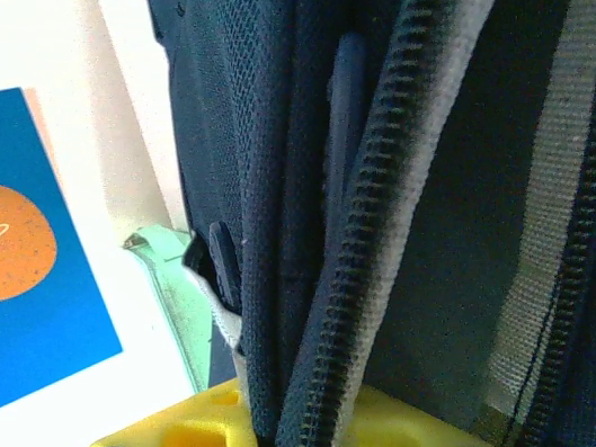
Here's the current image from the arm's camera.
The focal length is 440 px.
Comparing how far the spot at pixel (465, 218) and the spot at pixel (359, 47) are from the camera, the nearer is the spot at pixel (359, 47).
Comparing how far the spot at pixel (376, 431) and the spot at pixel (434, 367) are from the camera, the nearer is the spot at pixel (376, 431).
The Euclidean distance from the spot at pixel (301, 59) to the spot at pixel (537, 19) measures 4 cm.
